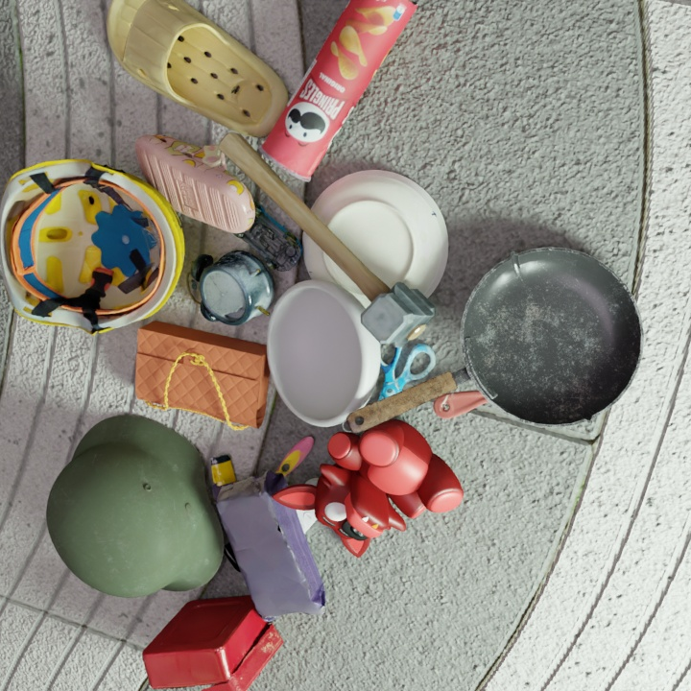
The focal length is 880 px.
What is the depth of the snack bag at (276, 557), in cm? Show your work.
Edges: (244, 480), (295, 614)
Real size ~ 18.9 cm
Size in pixels = sqrt((295 - 244)**2 + (614 - 480)**2) = 143 px
Depth = focal length * real size / size in pixels = 880 * 18.9 / 143 = 116.3 cm
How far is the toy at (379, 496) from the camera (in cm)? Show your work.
Edges: (281, 504), (421, 432)
Real size ~ 19.5 cm
Size in pixels = sqrt((421 - 281)**2 + (504 - 432)**2) = 157 px
Depth = focal length * real size / size in pixels = 880 * 19.5 / 157 = 109.3 cm
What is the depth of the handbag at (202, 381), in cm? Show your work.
Edges: (135, 362), (268, 392)
Real size ~ 17.8 cm
Size in pixels = sqrt((268 - 135)**2 + (392 - 362)**2) = 136 px
Depth = focal length * real size / size in pixels = 880 * 17.8 / 136 = 115.2 cm
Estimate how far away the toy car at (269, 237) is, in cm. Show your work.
Edges: (256, 204), (294, 268)
Real size ~ 9.2 cm
Size in pixels = sqrt((294 - 256)**2 + (268 - 204)**2) = 74 px
Depth = focal length * real size / size in pixels = 880 * 9.2 / 74 = 109.4 cm
